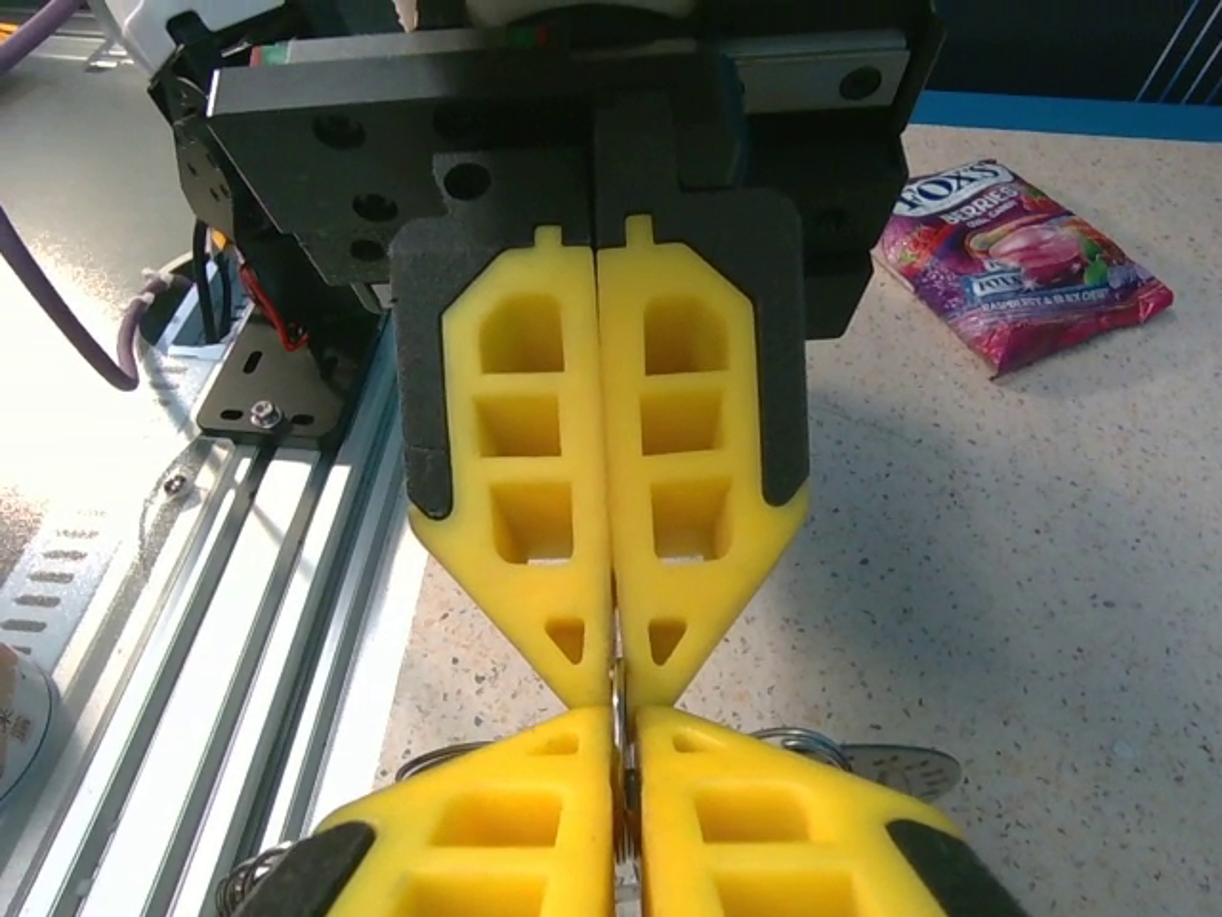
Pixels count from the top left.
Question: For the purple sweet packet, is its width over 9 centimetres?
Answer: yes

